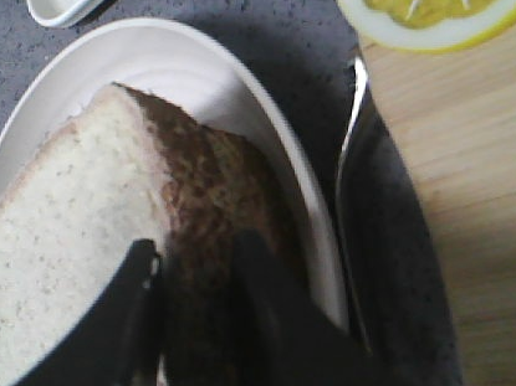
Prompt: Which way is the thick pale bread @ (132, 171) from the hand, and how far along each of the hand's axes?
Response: 1.6 centimeters to the left, 1.1 centimeters up and 2.5 centimeters forward to get there.

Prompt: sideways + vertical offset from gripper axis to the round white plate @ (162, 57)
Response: Just 1.4 centimeters to the left and 1.4 centimeters up.

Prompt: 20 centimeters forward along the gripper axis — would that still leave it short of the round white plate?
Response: No

